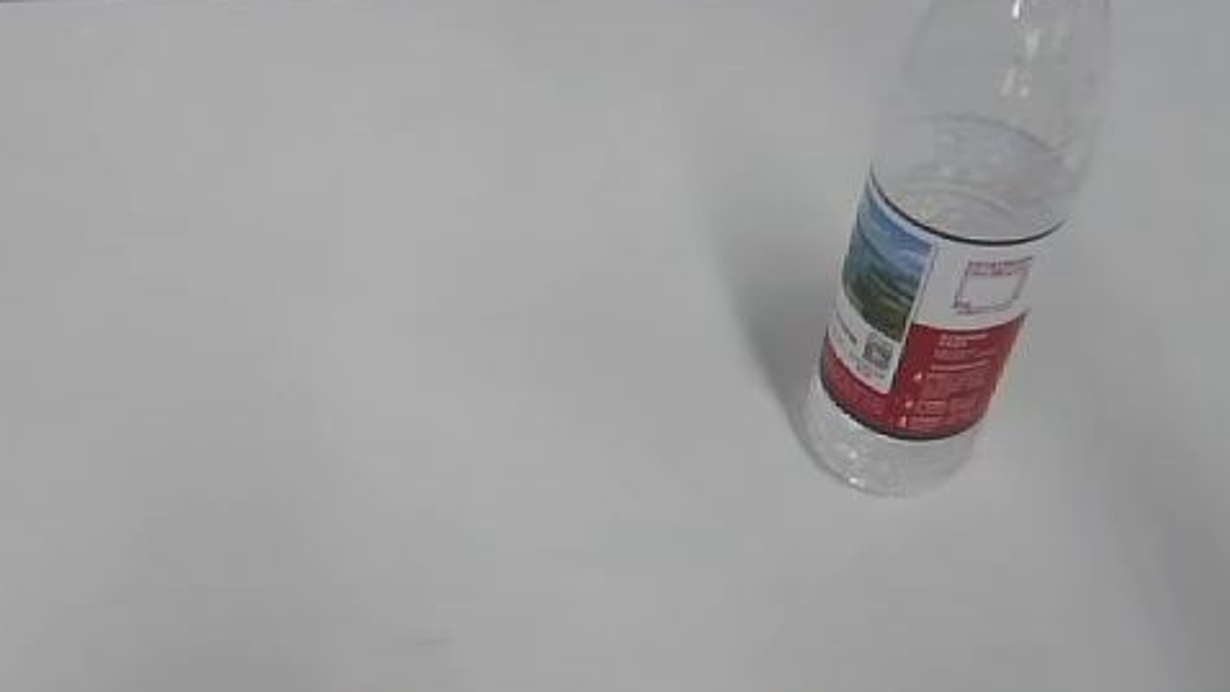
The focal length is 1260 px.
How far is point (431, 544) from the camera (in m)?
0.435
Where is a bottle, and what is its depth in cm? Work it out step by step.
Location: (961, 227)
Opposite edges: (875, 136), (1072, 211)
Size in pixels = √((1072 − 875)² + (211 − 136)²) = 211 px
Actual size ≈ 6.0 cm
Depth = focal length × actual size ÷ size in pixels = 1260 × 6.0 ÷ 211 = 35.8 cm
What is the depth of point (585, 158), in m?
0.590
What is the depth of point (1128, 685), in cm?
40.8
